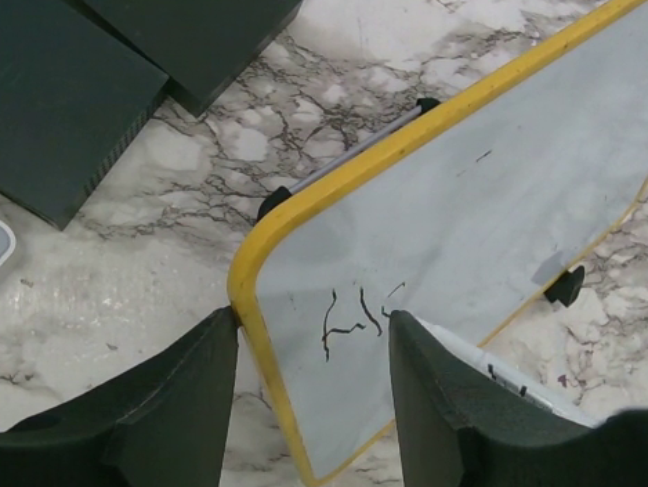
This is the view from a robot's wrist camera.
**distance from camera to the point at (412, 393)?**
roughly 4.0 inches

**From where the camera stands, is the point at (575, 299) or the point at (485, 327) closer?**
the point at (485, 327)

**Of the point at (213, 404) and the point at (93, 418), which sits deeper in the scene?**
the point at (213, 404)

**Does the point at (500, 8) or the point at (26, 381) sit farther from the camera?**
the point at (500, 8)

**Determine the distance from the point at (26, 381) to the point at (500, 8).**
roughly 15.9 inches

